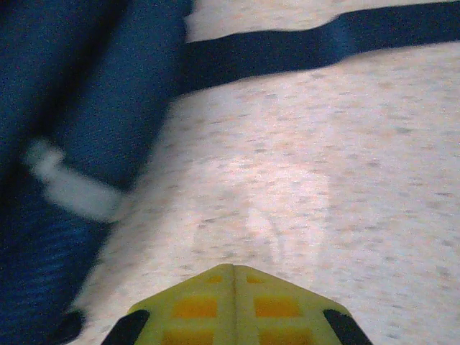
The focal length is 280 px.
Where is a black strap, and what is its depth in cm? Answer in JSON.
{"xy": [232, 57], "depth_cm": 16.0}
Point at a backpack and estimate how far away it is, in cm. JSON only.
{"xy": [58, 190], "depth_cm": 11.4}
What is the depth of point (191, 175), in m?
0.15
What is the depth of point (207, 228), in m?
0.15
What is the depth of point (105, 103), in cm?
11.7
